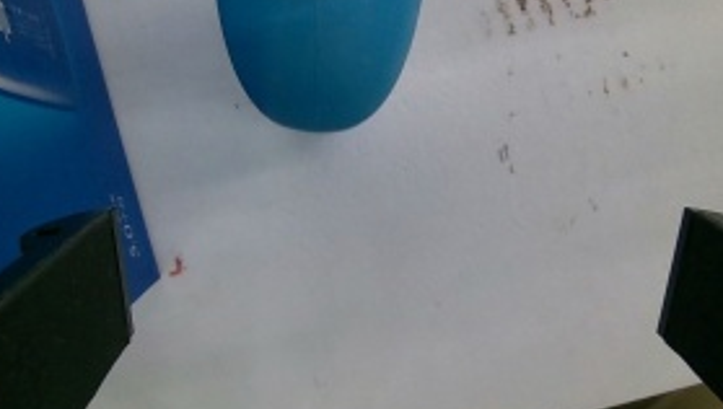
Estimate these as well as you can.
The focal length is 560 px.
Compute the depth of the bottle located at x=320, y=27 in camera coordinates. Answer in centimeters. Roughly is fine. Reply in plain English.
13 cm.
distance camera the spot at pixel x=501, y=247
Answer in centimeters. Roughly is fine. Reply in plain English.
About 32 cm from the camera.
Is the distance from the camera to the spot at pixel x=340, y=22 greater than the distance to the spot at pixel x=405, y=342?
Nope.
